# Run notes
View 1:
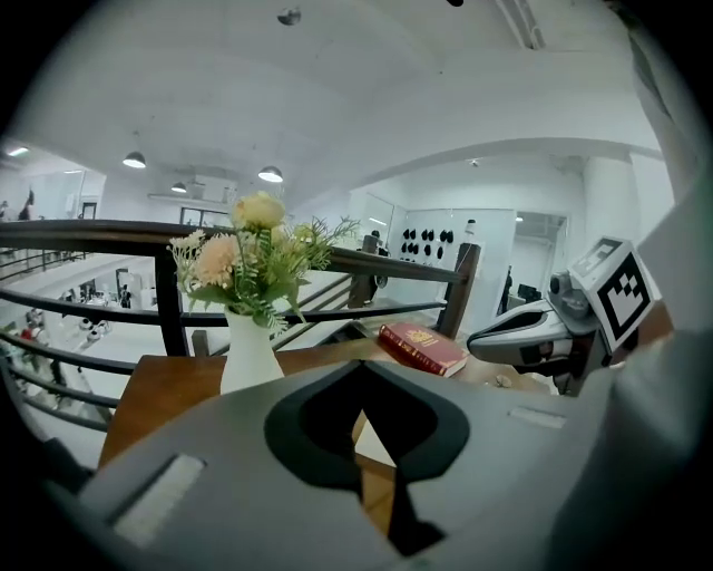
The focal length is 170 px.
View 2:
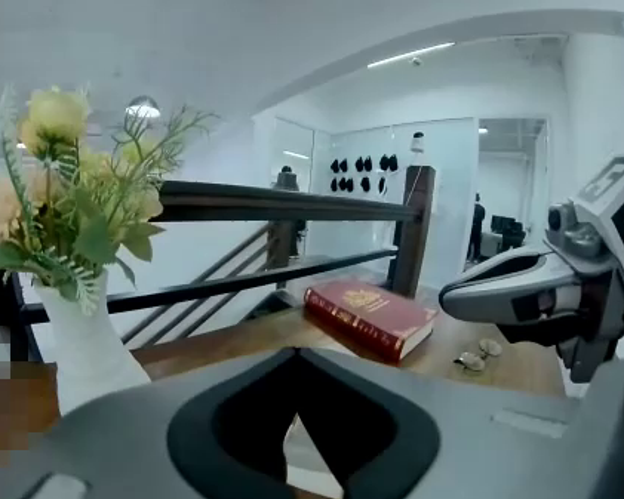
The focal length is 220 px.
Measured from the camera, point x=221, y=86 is 2.6 m away.
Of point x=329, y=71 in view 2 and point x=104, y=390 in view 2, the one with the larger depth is point x=329, y=71 in view 2.
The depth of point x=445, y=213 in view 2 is 2.9 m.
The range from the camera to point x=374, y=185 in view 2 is 3.6 m.
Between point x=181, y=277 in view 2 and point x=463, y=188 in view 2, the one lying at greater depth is point x=463, y=188 in view 2.
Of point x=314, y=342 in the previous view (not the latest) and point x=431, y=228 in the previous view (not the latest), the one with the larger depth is point x=431, y=228 in the previous view (not the latest).
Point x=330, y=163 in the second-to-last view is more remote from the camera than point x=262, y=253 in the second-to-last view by 2.9 m.
